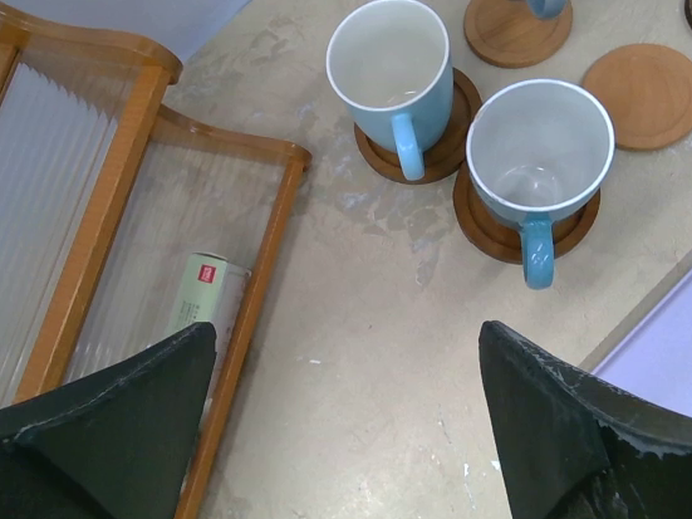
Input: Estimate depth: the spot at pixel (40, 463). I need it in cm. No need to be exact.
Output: Approx. 7 cm
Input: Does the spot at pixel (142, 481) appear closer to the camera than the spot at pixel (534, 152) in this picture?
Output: Yes
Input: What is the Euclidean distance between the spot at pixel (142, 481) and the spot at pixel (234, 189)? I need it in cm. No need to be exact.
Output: Approx. 37 cm
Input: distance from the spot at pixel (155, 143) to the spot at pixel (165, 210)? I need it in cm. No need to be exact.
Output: Approx. 7 cm
